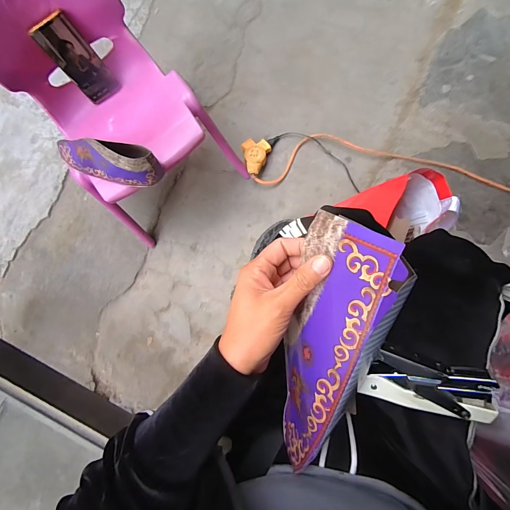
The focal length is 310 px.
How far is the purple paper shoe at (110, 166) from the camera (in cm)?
59.7
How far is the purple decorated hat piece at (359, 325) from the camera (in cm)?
28.1
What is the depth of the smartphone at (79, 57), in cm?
62.0
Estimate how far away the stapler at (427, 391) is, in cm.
30.8
